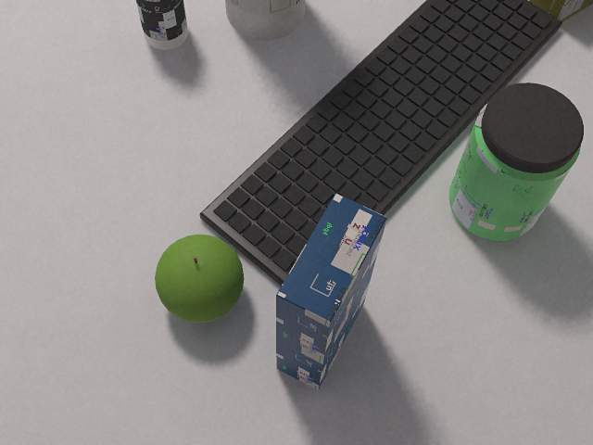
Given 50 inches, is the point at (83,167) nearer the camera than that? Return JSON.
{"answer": true}
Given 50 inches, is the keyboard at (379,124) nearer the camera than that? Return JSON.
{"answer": true}
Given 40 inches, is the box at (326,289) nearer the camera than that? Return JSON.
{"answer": true}
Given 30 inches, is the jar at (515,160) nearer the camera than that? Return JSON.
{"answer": true}
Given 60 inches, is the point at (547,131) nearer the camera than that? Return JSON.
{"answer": true}
